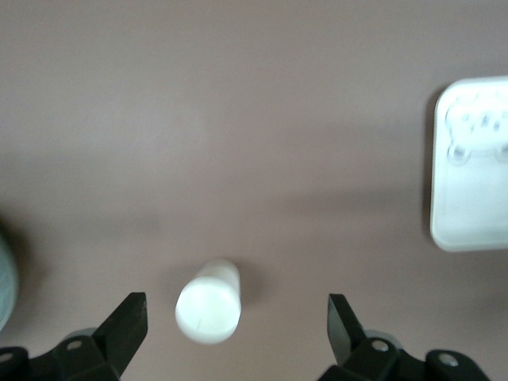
- Camera view: the cup located at (208, 305) left or right of the gripper?
- Left
- How far ahead along the tool axis is the cup located at (208, 305) from the TCP? No need to be exact.
- ~20 cm
